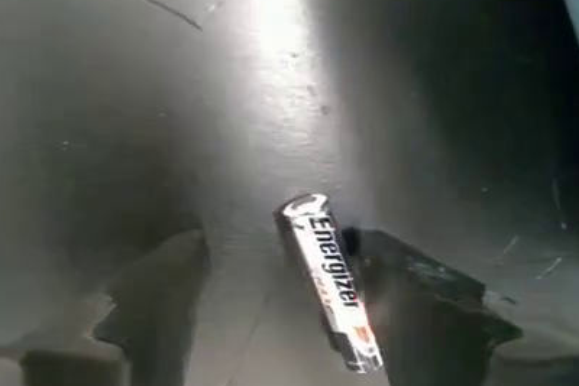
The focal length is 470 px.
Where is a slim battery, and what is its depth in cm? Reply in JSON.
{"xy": [307, 226], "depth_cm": 11.1}
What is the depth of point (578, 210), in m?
0.12
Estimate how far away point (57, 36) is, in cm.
10.1
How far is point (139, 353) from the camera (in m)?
0.06
